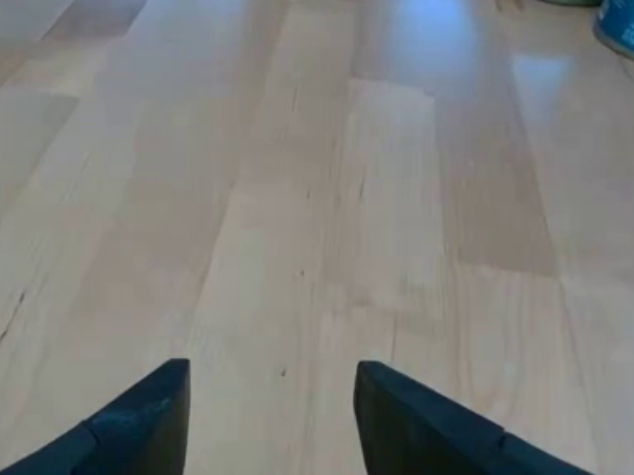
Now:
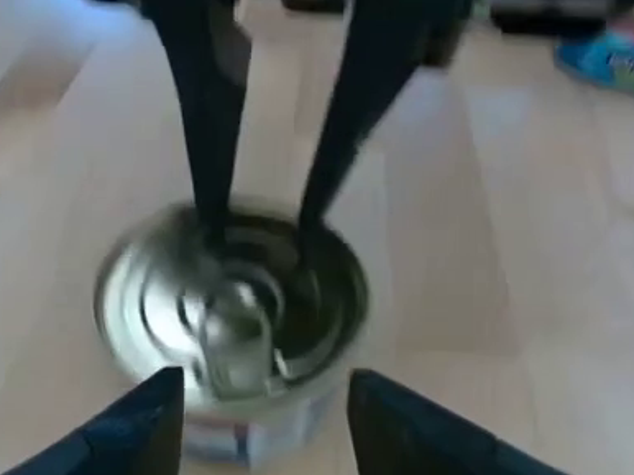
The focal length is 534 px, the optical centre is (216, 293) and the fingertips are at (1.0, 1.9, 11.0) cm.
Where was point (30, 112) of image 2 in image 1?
[96, 40]
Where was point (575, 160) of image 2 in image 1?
[613, 121]
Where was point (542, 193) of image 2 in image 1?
[582, 146]
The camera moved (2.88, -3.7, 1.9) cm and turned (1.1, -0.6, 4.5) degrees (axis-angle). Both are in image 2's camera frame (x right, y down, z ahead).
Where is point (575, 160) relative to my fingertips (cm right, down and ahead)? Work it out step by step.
In image 1: (613, 121)
Lens distortion: small
Without the rotation = (613, 121) rotated by (-1.1, 0.6, -4.5) degrees = (605, 100)
Parallax in y = 100 − 160 = -60 px
Pixels from centre = 100 − 293 = -193 px
Depth = (focal length × move down − pixels from centre × move ahead) ÷ parallax = (534 × (-3.7) − (-193) × 1.9) ÷ (-60) = (-1975.8 − (-366.7)) ÷ (-60) = -1609.1 ÷ (-60) = 26.8 cm
Right of the camera ≈ 18.3 cm
Down from the camera ≈ -6.8 cm
From the fingertips = (right, down, depth) − fingertips = (18.3, -6.8, 26.8) − (1.0, 1.9, 11.0) = (17.3, -8.7, 15.8) cm
Between the fingers? no
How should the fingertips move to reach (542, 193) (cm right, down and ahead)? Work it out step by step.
In image 1: (582, 146)
Lens distortion: small
Without the rotation = (582, 146) rotated by (-1.1, 0.6, -4.5) degrees = (576, 128)
Parallax in y = 128 − 193 = -65 px
Pixels from centre = 128 − 293 = -165 px
Depth = (focal length × move down − pixels from centre × move ahead) ÷ parallax = (534 × (-3.7) − (-165) × 1.9) ÷ (-65) = (-1975.8 − (-313.5)) ÷ (-65) = -1662.3 ÷ (-65) = 25.6 cm
Right of the camera ≈ 15.8 cm
Down from the camera ≈ -4.9 cm
From the fingertips = (right, down, depth) − fingertips = (15.8, -4.9, 25.6) − (1.0, 1.9, 11.0) = (14.8, -6.8, 14.6) cm
Between the fingers? no
